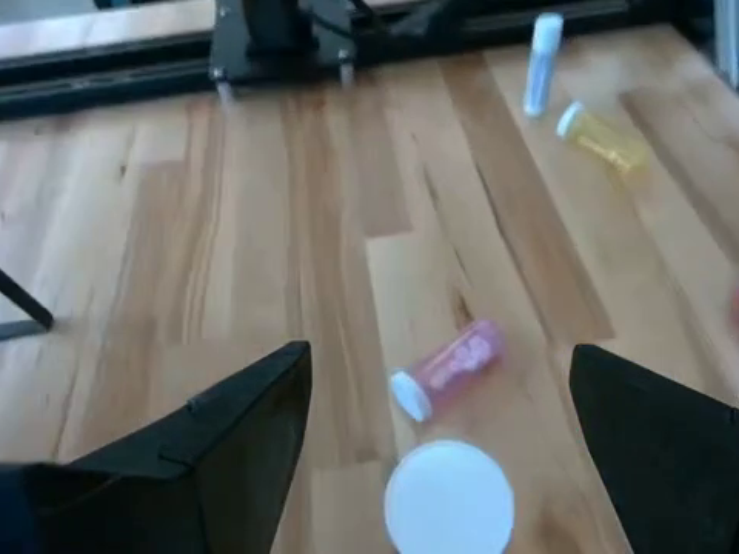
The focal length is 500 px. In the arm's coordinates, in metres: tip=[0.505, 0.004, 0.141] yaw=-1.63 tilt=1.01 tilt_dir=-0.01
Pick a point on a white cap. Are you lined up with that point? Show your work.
White cap: at (448, 496)
Spot straight below the gripper: (455, 483)
Gap right in the image ≈ -0.003 m
Gap up in the image ≈ -0.004 m
Image right, in the arm's axes = (cos(yaw), sin(yaw)) = (cos(-1.63), sin(-1.63)) = (-0.059, -0.998)
Image up, in the arm's axes = (-sin(yaw), cos(yaw)) = (0.998, -0.059)
Move = gap right × image right + gap up × image up = -0.003 × (-0.059, -0.998) + (-0.004) × (0.998, -0.059) = (-0.004, 0.003) m
Target = tip + move = (0.505, 0.004) + (-0.004, 0.003) = (0.501, 0.007) m
Distance to move = √((-0.004)² + 0.003²) = 0.005 m
Lined up (within 0.02 m)? 0.005 < 0.02, so yes
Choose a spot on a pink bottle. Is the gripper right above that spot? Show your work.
Pink bottle: at (447, 370)
Spot straight below the gripper: (455, 483)
Gap right in the image ≈ 0.000 m
Gap up in the image ≈ 0.073 m
Image right, in the arm's axes = (cos(yaw), sin(yaw)) = (cos(-1.63), sin(-1.63)) = (-0.059, -0.998)
Image up, in the arm's axes = (-sin(yaw), cos(yaw)) = (0.998, -0.059)
Move = gap right × image right + gap up × image up = 0.000 × (-0.059, -0.998) + 0.073 × (0.998, -0.059) = (0.073, -0.004) m
Target = tip + move = (0.505, 0.004) + (0.073, -0.004) = (0.578, 0.000) m
Distance to move = √(0.073² + (-0.004)²) = 0.073 m
Lined up (within 0.02 m)? 0.073 ≥ 0.02, so no
